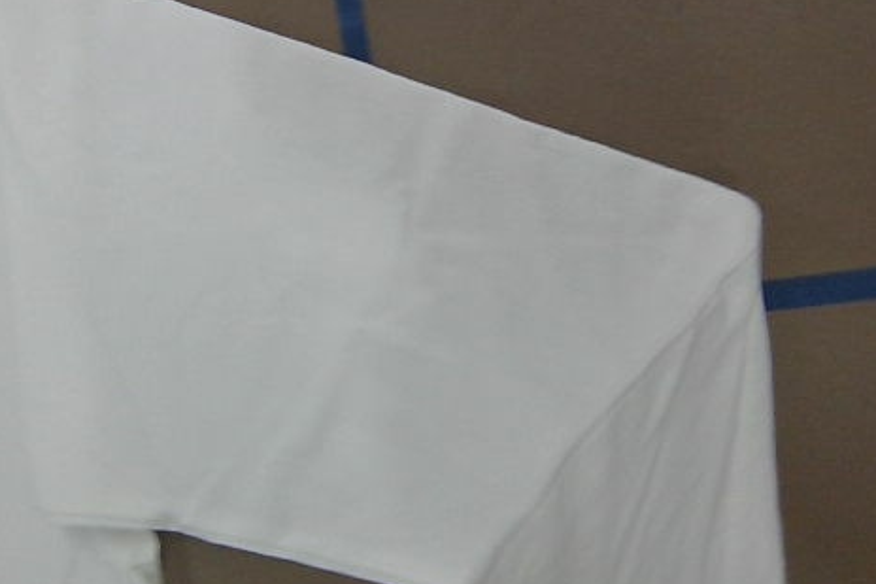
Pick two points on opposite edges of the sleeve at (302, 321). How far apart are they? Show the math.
Physical size ≈ 30.1 cm
Edges: (7, 211), (773, 497)
Size in the image = sqrt((773 - 7)^2 + (497 - 211)^2) = 818 px
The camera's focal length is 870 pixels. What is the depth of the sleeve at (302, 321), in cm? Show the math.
Distance from the camera = focal length * physical size / size in the image = 870 * 30.1 / 818 = 32.0 cm
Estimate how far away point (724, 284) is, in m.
0.28
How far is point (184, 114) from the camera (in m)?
0.34
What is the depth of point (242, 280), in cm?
33.1
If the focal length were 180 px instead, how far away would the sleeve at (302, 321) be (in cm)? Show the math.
Distance from the camera = focal length * physical size / size in the image = 180 * 30.1 / 818 = 6.6 cm
